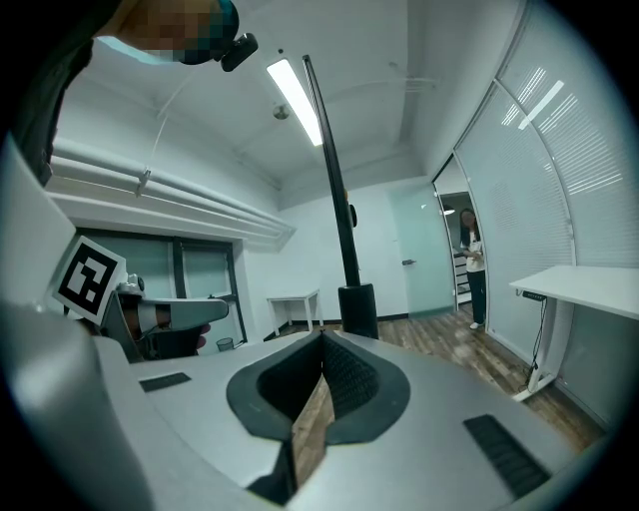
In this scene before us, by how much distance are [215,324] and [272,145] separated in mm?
3138

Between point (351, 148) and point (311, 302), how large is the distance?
3.357 meters

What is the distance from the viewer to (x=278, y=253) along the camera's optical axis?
10.578 feet

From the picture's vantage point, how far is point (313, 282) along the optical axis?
3006mm

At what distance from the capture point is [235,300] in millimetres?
2277

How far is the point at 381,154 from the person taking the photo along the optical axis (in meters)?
2.662

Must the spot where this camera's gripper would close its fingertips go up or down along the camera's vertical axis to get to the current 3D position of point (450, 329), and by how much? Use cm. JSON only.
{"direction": "down", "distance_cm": 98.9}

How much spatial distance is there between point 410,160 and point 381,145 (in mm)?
687

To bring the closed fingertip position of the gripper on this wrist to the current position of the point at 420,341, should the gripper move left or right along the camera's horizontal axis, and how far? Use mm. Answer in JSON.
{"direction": "right", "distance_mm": 1296}

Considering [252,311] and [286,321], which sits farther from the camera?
[286,321]

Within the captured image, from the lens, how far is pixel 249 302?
222.2cm

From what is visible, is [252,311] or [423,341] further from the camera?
[252,311]

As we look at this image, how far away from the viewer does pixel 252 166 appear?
253.7 centimetres

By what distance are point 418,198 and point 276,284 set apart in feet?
10.470

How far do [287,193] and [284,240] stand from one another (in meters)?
1.130

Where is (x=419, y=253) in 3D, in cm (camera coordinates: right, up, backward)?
(168.6, 5.4, -233.5)

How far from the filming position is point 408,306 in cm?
239.4

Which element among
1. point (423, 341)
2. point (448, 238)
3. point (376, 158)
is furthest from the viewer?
point (376, 158)

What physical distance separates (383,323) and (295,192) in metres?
3.284

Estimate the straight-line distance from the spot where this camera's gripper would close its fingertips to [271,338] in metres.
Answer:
2.946

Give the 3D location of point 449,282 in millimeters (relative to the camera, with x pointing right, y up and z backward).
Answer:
(2222, -466, -2144)

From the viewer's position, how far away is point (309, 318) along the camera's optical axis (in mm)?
2390

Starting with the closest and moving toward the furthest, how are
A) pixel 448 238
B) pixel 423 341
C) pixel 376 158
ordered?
pixel 423 341 < pixel 448 238 < pixel 376 158

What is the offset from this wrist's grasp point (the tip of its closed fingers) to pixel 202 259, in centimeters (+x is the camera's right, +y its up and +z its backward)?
(-174.1, -0.3, -176.4)

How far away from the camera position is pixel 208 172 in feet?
5.483

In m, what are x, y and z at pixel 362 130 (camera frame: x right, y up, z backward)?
(0.770, 2.366, -2.298)

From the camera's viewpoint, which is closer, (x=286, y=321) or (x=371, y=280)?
(x=371, y=280)
